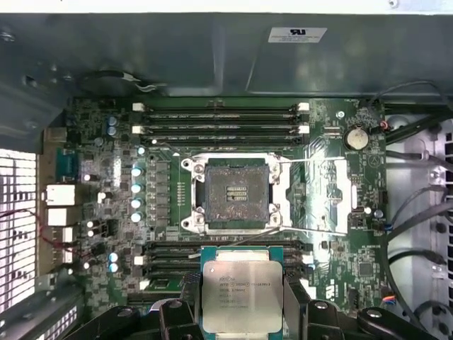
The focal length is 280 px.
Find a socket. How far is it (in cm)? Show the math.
Position in the image: (237, 192)
Endpoints: (206, 193), (268, 193)
Apparent span = 268 - 206 = 62 px
True span ≈ 5.7 cm
Distance = focal length * true span / apparent span = 280 * 5.7 / 62 = 25.7 cm
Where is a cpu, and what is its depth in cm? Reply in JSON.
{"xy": [237, 293], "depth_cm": 14.9}
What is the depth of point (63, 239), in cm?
24.3
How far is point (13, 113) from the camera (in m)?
0.17
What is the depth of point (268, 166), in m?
0.26
